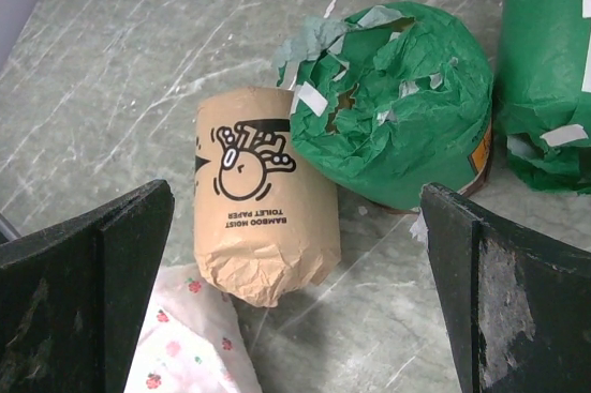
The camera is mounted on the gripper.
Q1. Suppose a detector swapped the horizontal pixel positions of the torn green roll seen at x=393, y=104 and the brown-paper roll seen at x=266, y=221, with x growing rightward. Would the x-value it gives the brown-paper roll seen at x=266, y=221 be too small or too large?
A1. too large

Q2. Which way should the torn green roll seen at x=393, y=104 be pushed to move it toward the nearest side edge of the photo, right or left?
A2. right

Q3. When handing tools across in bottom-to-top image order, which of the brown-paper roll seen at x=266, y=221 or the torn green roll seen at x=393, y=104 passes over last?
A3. the torn green roll

